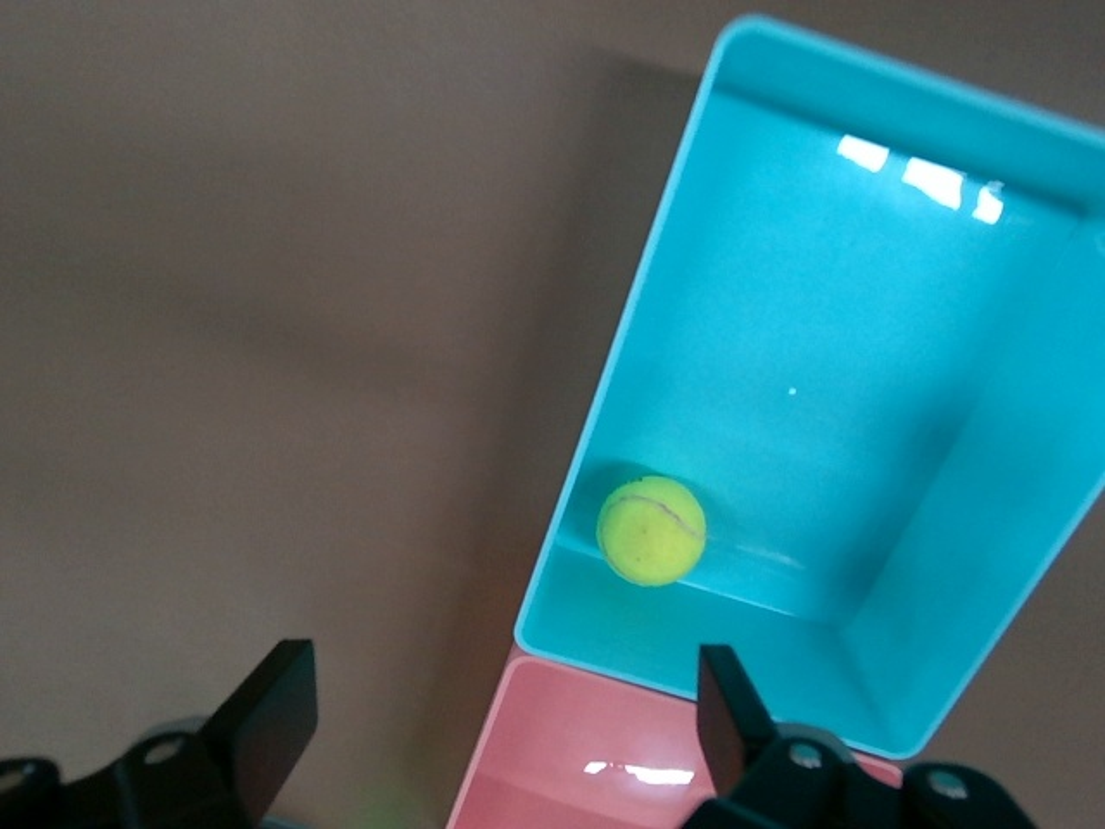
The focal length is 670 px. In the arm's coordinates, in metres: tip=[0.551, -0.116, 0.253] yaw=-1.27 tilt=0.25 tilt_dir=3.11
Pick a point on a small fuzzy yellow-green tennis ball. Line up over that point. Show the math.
Small fuzzy yellow-green tennis ball: pixel (650, 518)
Going straight down, the gripper lands at: (567, 372)
Offset right in the image: about 0.048 m
Offset up in the image: about -0.067 m
Image right, in the arm's axes = (cos(yaw), sin(yaw)) = (cos(-1.27), sin(-1.27)) = (0.296, -0.955)
Image up, in the arm's axes = (-sin(yaw), cos(yaw)) = (0.955, 0.296)
Move = offset right * image right + offset up * image up = 0.048 * (0.296, -0.955) + (-0.067) * (0.955, 0.296) = (-0.050, -0.066) m
New position = tip + move = (0.551, -0.116) + (-0.050, -0.066) = (0.501, -0.182) m
Distance to move = sqrt((-0.050)^2 + (-0.066)^2) = 0.083 m
Lined up to begin with (within 0.02 m)? 0.083 >= 0.02, so no
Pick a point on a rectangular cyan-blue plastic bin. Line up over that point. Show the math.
Rectangular cyan-blue plastic bin: pixel (857, 354)
Going straight down, the gripper lands at: (567, 372)
Offset right in the image: about 0.166 m
Offset up in the image: about 0.013 m
Image right, in the arm's axes = (cos(yaw), sin(yaw)) = (cos(-1.27), sin(-1.27)) = (0.296, -0.955)
Image up, in the arm's axes = (-sin(yaw), cos(yaw)) = (0.955, 0.296)
Move = offset right * image right + offset up * image up = 0.166 * (0.296, -0.955) + 0.013 * (0.955, 0.296) = (0.062, -0.155) m
New position = tip + move = (0.551, -0.116) + (0.062, -0.155) = (0.613, -0.271) m
Distance to move = sqrt(0.062^2 + (-0.155)^2) = 0.167 m
Lined up to begin with (within 0.02 m)? 0.167 >= 0.02, so no
